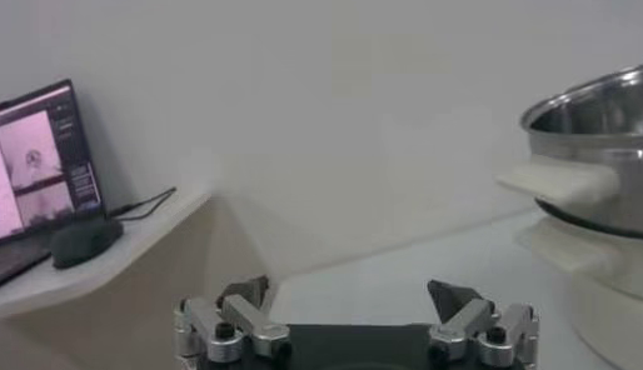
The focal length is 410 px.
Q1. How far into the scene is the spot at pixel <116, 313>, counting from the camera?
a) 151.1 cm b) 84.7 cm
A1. b

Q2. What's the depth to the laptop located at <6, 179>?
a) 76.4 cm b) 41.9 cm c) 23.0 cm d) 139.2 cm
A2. a

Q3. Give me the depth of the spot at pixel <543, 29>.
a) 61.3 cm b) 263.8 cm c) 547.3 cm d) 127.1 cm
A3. a

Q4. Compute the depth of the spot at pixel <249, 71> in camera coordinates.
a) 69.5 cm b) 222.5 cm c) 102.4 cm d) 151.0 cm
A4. a

